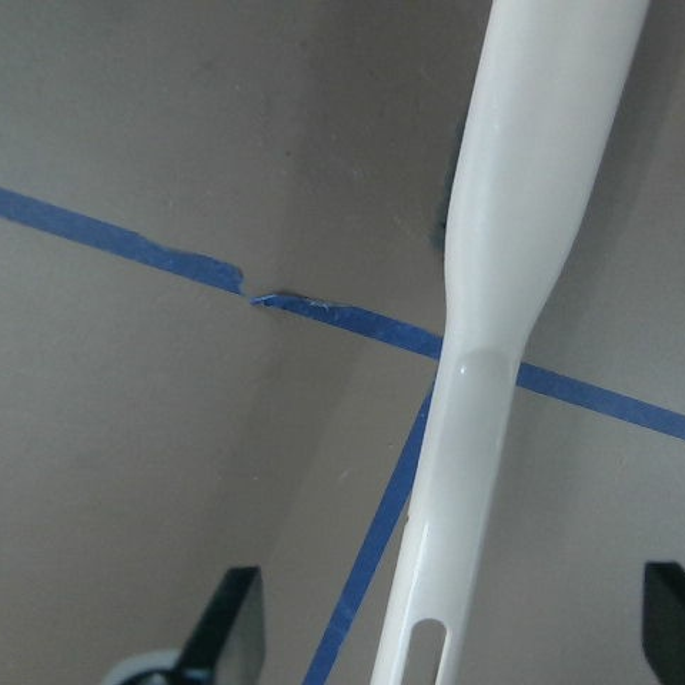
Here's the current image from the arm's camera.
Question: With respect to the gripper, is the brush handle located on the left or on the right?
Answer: right

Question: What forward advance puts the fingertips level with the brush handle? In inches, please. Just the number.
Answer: 1.0

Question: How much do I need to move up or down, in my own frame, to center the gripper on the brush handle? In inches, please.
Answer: up 5.1

